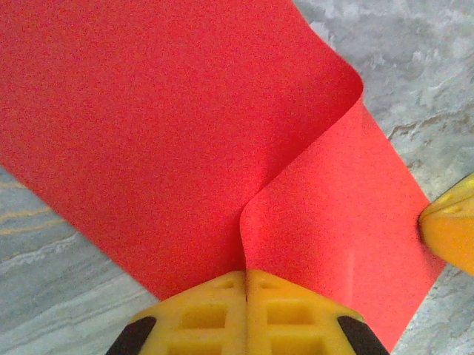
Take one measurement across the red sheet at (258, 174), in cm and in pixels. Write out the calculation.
Real span: about 13.5 cm
Opposite edges: (15, 174), (409, 174)
Span in the image = 409 - 15 = 394 px
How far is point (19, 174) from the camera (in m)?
0.072
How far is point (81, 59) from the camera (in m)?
0.077
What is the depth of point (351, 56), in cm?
10.9
